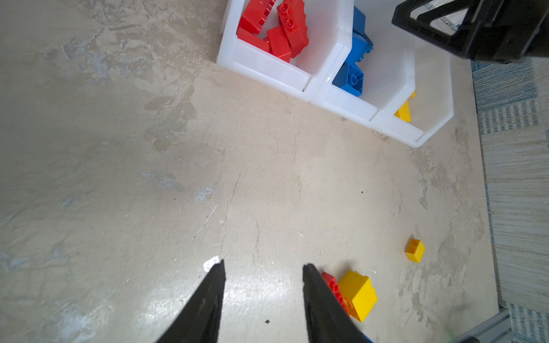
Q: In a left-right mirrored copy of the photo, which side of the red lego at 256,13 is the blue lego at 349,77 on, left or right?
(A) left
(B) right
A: (A)
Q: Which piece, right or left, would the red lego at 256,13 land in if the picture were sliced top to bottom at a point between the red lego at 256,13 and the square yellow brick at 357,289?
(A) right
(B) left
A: (B)
